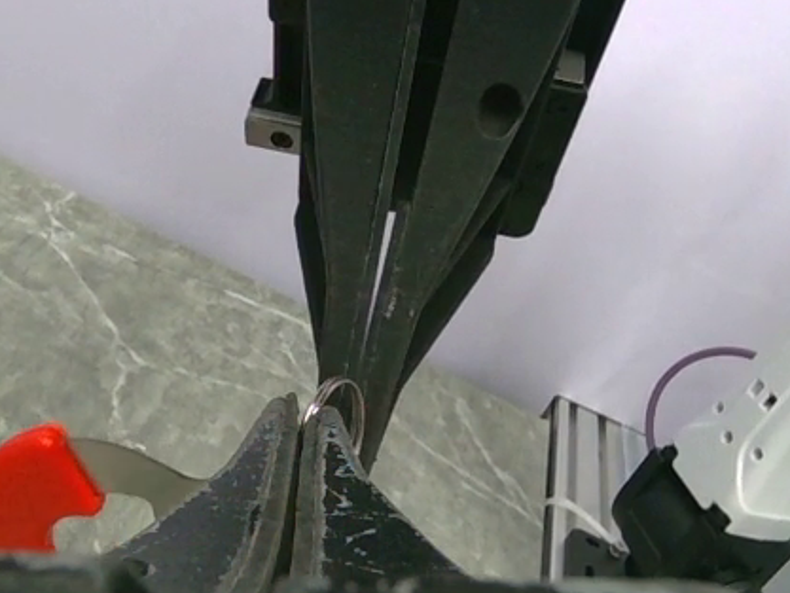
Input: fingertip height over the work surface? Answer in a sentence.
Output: The tips are 27.7 centimetres up.
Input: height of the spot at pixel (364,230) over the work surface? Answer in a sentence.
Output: It's 30.6 centimetres up.
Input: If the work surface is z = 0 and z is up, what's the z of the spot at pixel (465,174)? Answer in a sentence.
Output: Its height is 32.2 centimetres.
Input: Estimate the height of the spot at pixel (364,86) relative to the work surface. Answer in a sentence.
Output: Its height is 33.0 centimetres.
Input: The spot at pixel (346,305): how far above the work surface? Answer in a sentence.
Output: Its height is 29.1 centimetres.
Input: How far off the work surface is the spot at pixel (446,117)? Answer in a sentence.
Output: It's 33.0 centimetres up.
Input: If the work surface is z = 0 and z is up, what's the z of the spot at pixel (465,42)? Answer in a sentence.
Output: It's 34.3 centimetres up.
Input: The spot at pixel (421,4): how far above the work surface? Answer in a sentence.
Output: Its height is 34.6 centimetres.
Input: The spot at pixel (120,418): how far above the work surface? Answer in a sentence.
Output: Its height is 0.0 centimetres.
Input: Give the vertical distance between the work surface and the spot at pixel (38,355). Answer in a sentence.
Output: It's 0.0 centimetres up.
